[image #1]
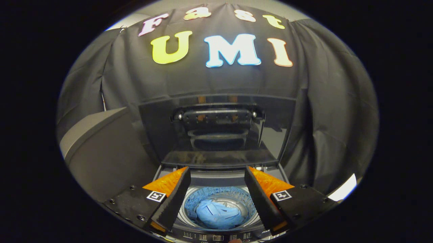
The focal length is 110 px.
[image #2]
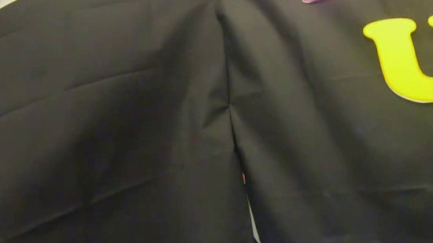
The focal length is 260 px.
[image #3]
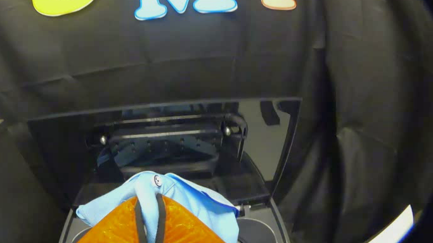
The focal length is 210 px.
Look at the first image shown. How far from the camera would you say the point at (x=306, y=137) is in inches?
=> 27.4 inches
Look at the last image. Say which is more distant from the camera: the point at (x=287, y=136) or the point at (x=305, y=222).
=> the point at (x=305, y=222)
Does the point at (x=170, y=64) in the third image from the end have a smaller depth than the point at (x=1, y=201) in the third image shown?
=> no
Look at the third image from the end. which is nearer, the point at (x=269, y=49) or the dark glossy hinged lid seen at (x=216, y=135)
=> the dark glossy hinged lid seen at (x=216, y=135)
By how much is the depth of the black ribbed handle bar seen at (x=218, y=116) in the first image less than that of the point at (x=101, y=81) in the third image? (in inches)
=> 17.6 inches
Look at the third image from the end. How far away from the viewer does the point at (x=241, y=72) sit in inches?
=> 24.3 inches
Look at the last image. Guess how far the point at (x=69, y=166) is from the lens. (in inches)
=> 8.8 inches
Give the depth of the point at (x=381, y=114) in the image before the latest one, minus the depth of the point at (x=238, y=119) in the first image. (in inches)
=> 16.7 inches
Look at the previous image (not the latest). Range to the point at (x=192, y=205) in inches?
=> 29.7 inches
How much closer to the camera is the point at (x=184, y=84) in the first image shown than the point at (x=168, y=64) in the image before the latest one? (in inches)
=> 6.4 inches
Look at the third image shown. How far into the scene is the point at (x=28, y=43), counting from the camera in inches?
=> 18.6 inches
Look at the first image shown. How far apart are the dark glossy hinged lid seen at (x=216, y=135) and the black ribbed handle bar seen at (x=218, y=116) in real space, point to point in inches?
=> 2.0 inches
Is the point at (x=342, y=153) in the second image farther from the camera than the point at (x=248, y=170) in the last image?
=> yes
